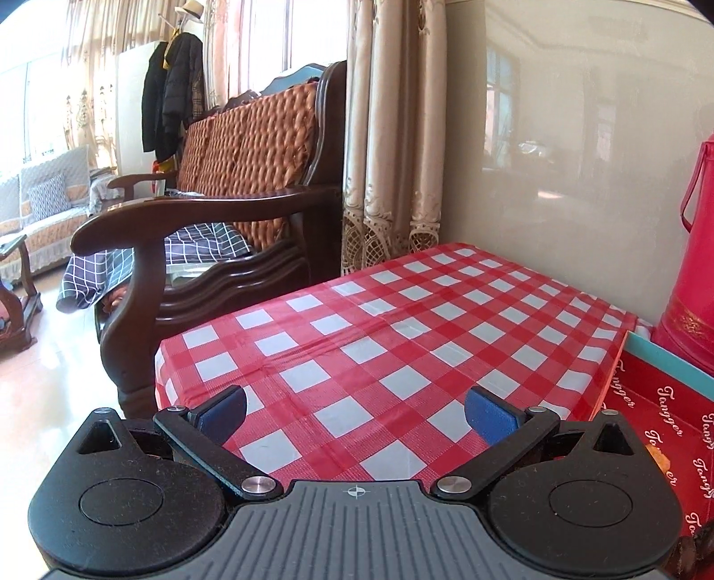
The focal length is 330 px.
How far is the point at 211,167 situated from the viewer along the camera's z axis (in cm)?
123.5

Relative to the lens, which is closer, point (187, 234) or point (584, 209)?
point (584, 209)

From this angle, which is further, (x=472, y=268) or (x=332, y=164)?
(x=332, y=164)

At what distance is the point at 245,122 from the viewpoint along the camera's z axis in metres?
0.997

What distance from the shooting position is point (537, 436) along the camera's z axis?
0.076 meters

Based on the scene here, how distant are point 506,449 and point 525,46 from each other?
0.643 meters

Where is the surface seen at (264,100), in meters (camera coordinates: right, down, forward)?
(-0.292, -0.658, 0.877)

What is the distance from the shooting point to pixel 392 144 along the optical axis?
561mm

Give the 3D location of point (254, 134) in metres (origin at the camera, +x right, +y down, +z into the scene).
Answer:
(-0.328, -0.555, 0.927)

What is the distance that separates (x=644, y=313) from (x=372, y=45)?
26.05 inches

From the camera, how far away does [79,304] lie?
0.599m

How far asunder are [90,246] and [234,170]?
718mm

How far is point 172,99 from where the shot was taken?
4.871 ft

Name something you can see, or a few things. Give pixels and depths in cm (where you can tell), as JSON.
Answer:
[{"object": "bare tablecloth", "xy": [402, 321], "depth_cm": 35.5}, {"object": "wooden armchair", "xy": [223, 214], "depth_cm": 56.6}, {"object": "red printed box", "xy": [661, 415]}]

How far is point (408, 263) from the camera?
500 mm

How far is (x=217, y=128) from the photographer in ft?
4.023

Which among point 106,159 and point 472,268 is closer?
point 472,268

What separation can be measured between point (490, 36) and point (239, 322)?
2.128ft
